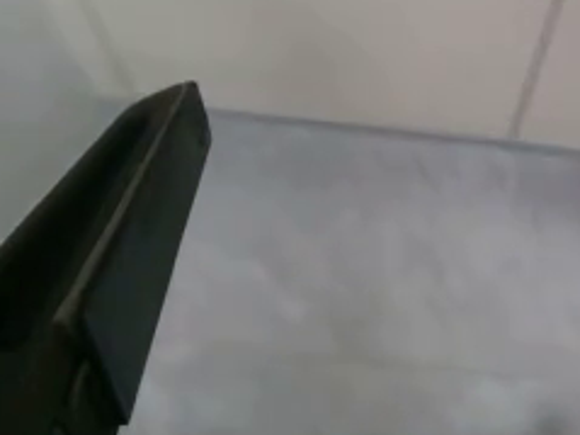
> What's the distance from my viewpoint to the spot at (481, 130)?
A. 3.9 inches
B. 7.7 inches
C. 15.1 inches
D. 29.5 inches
D.
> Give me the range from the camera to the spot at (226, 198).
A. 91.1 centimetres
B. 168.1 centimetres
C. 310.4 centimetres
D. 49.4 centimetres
A.
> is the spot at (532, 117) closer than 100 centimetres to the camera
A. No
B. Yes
B.
